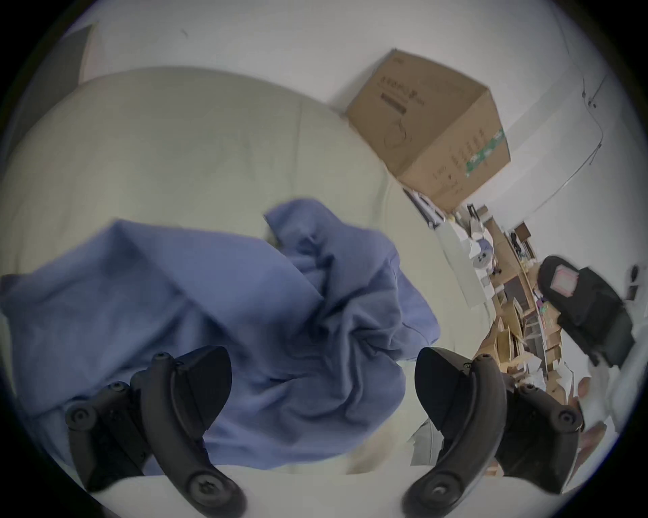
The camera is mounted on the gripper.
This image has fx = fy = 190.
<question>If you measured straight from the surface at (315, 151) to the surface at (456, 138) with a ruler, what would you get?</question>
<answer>50.6 cm</answer>
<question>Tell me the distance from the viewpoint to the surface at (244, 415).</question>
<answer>10.7 cm</answer>
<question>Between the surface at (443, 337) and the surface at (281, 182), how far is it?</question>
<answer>39.7 cm</answer>
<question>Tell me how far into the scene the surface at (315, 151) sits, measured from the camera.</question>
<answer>37.8 cm</answer>
